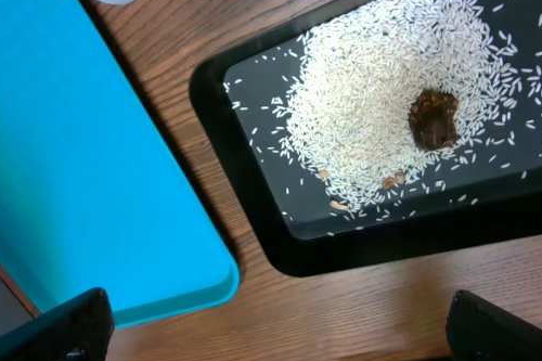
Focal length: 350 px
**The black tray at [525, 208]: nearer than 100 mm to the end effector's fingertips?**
no

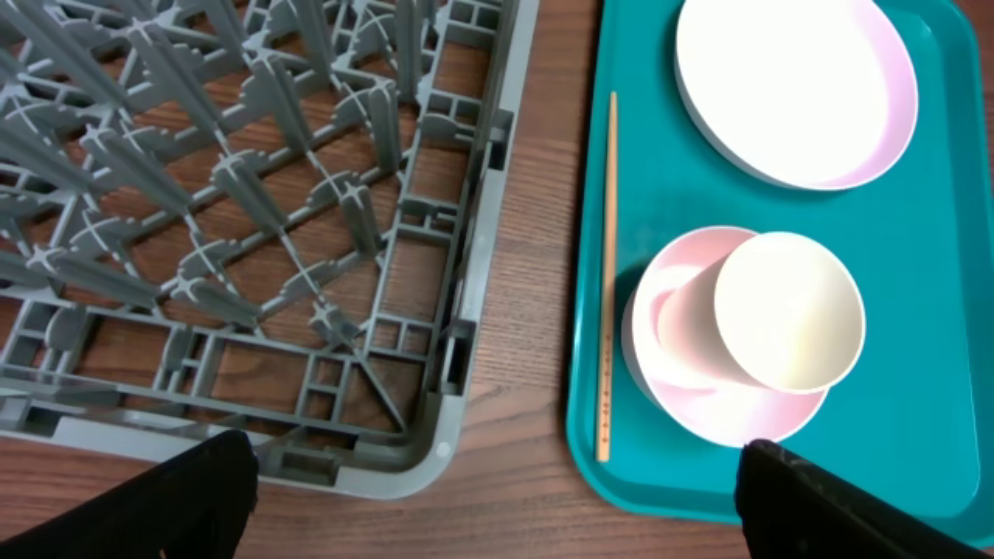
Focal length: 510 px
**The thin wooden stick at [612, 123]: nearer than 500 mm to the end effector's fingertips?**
yes

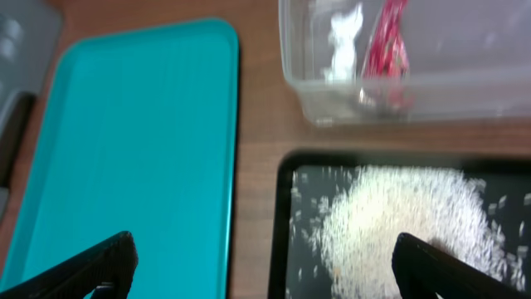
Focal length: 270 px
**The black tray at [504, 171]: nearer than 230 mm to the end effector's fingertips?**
no

